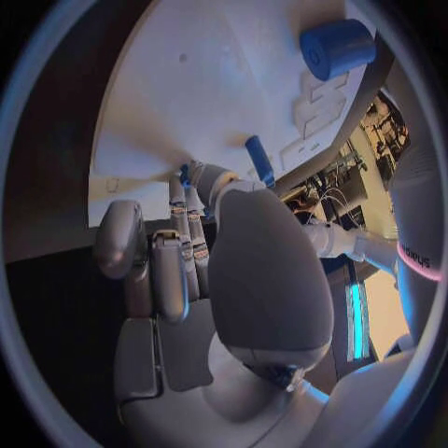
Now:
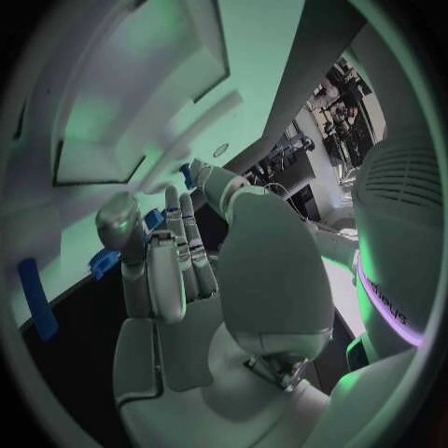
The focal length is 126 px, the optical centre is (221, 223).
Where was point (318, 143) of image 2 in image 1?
[371, 163]
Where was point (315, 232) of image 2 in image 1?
[366, 238]
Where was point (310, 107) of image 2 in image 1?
[363, 125]
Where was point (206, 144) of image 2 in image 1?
[313, 140]
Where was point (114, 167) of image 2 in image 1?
[308, 130]
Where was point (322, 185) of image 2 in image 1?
[374, 209]
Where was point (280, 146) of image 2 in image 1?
[335, 162]
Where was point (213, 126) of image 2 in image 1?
[320, 132]
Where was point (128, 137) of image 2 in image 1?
[316, 124]
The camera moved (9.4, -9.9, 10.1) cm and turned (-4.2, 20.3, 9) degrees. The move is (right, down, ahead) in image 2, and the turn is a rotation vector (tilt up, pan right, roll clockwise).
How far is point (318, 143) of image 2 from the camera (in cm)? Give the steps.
In image 1: (371, 163)
Lens distortion: too large to triangulate
Estimated depth ≈ 199.4 cm
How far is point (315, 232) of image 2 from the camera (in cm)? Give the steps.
In image 1: (366, 238)
Lens distortion: too large to triangulate
Estimated depth ≈ 41.4 cm
